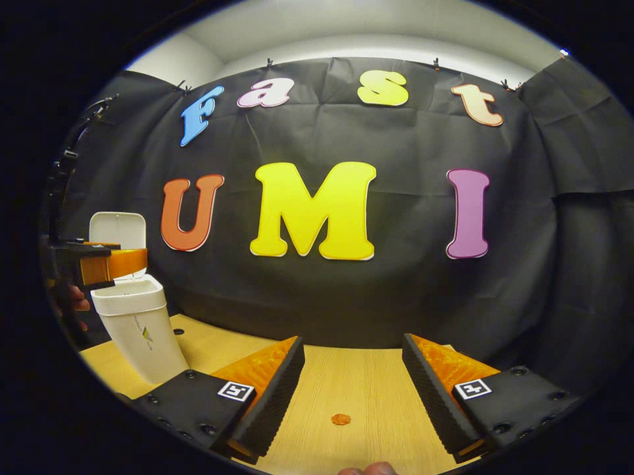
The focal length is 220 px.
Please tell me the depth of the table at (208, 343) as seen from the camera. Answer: 58 cm.
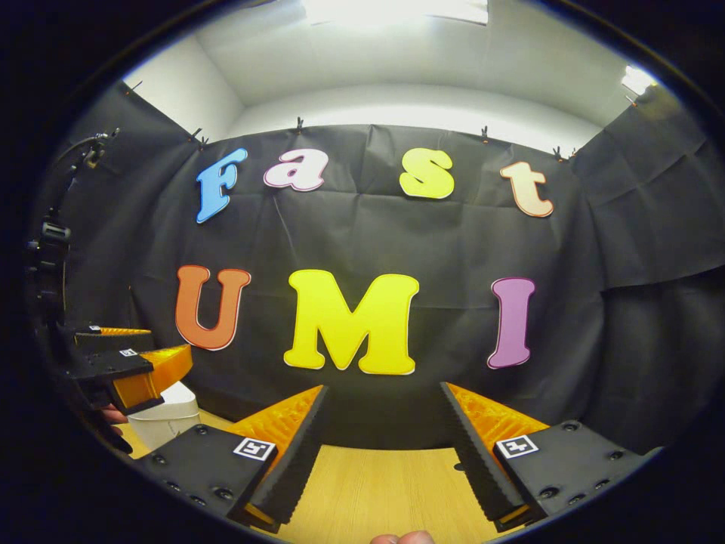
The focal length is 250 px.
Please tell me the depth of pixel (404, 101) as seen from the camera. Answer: 106 cm.
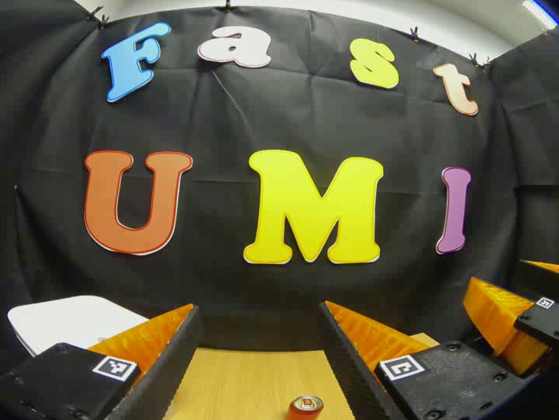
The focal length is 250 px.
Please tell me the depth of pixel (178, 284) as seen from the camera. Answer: 55 cm.
